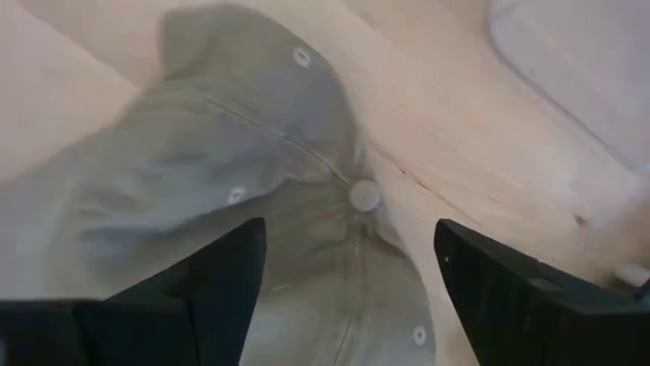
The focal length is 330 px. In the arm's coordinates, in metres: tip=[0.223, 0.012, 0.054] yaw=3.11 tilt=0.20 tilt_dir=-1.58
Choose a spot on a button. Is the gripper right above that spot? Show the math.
Button: pixel (364, 192)
Spot straight below the gripper: (346, 199)
Offset right in the image ≈ 0.009 m
Offset up in the image ≈ 0.003 m
Image right, in the arm's axes = (cos(yaw), sin(yaw)) = (cos(3.11), sin(3.11)) = (-1.000, 0.032)
Image up, in the arm's axes = (-sin(yaw), cos(yaw)) = (-0.032, -1.000)
Move = offset right × image right + offset up × image up = 0.009 × (-1.000, 0.032) + 0.003 × (-0.032, -1.000) = (-0.009, -0.003) m
New position = tip + move = (0.223, 0.012) + (-0.009, -0.003) = (0.214, 0.009) m
Length of the move = √((-0.009)² + (-0.003)²) = 0.009 m
Lined up (within 0.02 m)? 0.009 < 0.02, so yes
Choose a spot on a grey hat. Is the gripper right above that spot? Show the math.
Grey hat: pixel (231, 148)
Spot straight below the gripper: (346, 199)
Offset right in the image ≈ -0.054 m
Offset up in the image ≈ 0.027 m
Image right, in the arm's axes = (cos(yaw), sin(yaw)) = (cos(3.11), sin(3.11)) = (-1.000, 0.032)
Image up, in the arm's axes = (-sin(yaw), cos(yaw)) = (-0.032, -1.000)
Move = offset right × image right + offset up × image up = -0.054 × (-1.000, 0.032) + 0.027 × (-0.032, -1.000) = (0.053, -0.029) m
New position = tip + move = (0.223, 0.012) + (0.053, -0.029) = (0.276, -0.017) m
Length of the move = √(0.053² + (-0.029)²) = 0.060 m
Lined up (within 0.02 m)? 0.060 ≥ 0.02, so no
